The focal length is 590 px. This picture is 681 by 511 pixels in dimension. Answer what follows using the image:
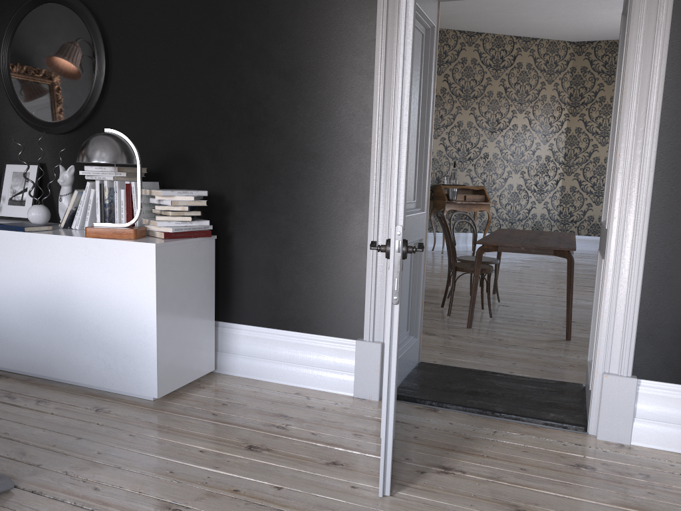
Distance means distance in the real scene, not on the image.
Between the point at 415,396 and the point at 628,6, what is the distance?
2273 mm

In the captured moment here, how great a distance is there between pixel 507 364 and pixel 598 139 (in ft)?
27.4

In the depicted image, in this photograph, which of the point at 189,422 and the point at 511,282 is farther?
the point at 511,282

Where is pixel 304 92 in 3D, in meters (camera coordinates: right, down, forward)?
(-0.20, -0.99, 3.34)

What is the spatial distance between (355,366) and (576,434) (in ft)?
3.98

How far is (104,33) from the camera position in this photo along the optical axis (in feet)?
12.4

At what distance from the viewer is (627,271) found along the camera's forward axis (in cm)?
284

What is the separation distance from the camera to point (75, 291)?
3290 millimetres

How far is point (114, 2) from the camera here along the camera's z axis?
3.74 metres

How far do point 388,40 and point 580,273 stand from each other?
6544mm

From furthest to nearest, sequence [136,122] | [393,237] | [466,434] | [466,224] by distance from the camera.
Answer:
[466,224] > [136,122] > [466,434] > [393,237]

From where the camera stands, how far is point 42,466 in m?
2.50

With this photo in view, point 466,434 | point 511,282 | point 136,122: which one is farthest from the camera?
point 511,282

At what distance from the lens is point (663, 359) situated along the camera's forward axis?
285 cm

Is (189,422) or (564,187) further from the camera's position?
(564,187)

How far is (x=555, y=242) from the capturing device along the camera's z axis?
5.20 metres

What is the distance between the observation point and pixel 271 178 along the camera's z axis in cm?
349

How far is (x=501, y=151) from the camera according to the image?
10.9m

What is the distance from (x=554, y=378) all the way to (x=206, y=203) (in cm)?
251

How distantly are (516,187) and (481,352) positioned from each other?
7.38m

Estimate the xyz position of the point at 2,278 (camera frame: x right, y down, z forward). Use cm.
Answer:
(-200, 7, 349)

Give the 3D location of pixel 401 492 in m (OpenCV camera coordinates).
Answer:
(0.25, 0.91, 2.39)
